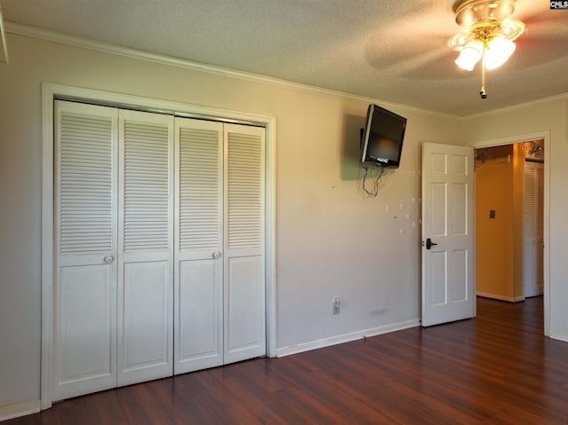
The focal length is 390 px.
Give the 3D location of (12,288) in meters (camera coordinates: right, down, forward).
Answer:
(-1.65, 0.46, 2.37)

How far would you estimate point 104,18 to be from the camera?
7.42 feet

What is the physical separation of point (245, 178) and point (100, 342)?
62.9 inches

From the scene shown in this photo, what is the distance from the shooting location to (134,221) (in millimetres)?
2778

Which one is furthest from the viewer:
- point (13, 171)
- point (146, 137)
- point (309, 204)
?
point (309, 204)

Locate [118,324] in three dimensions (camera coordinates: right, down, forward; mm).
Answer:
(-1153, 781, 2721)

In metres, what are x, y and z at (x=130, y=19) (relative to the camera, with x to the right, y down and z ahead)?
(-0.90, -1.13, 2.28)

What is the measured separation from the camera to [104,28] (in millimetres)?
2395

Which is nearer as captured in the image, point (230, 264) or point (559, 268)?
point (230, 264)

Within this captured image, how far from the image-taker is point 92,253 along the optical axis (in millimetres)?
2633

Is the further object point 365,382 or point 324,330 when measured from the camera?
point 324,330

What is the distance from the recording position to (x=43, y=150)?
7.99ft

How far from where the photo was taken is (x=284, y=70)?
311 cm

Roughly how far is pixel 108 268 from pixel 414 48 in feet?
8.46

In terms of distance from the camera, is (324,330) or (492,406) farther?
(324,330)

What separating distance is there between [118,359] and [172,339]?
1.25 feet

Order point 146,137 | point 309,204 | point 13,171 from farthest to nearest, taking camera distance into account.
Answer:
point 309,204
point 146,137
point 13,171

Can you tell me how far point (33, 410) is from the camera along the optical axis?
2.40 m

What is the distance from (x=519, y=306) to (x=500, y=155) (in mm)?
2041

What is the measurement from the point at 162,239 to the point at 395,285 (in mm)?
2454

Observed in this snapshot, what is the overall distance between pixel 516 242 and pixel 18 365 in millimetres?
5683

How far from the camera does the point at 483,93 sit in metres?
2.40

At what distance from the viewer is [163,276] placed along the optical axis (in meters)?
2.88
